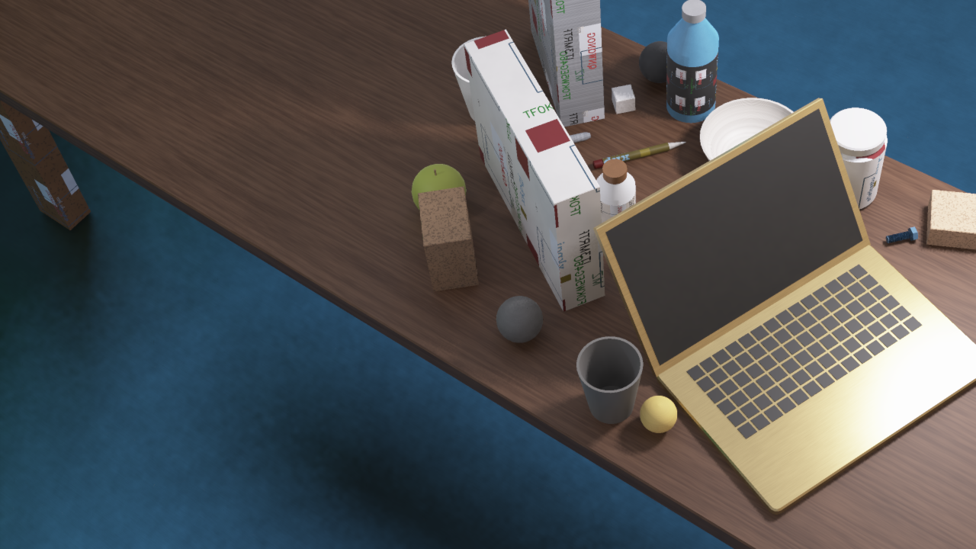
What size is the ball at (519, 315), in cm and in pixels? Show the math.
Real span ~ 5.6 cm
Edges: (519, 296), (519, 342)
Span in the image = 342 - 296 = 46 px
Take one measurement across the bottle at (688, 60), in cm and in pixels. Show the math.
Real span ~ 6.4 cm
Edges: (667, 60), (717, 62)
Span in the image = sqrt((717 - 667)**2 + (62 - 60)**2) = 50 px
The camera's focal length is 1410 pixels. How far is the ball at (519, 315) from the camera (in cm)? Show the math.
Distance from the camera = focal length * real span / span in the image = 1410 * 5.6 / 46 = 171.7 cm
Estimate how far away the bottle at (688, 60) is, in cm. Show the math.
Distance from the camera = focal length * real span / span in the image = 1410 * 6.4 / 50 = 180.5 cm
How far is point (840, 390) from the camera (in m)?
1.630
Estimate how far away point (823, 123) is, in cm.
168.1
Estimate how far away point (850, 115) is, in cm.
172.8
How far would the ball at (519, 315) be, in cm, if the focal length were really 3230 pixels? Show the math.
Distance from the camera = focal length * real span / span in the image = 3230 * 5.6 / 46 = 393.2 cm
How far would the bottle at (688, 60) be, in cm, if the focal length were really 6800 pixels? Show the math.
Distance from the camera = focal length * real span / span in the image = 6800 * 6.4 / 50 = 870.4 cm
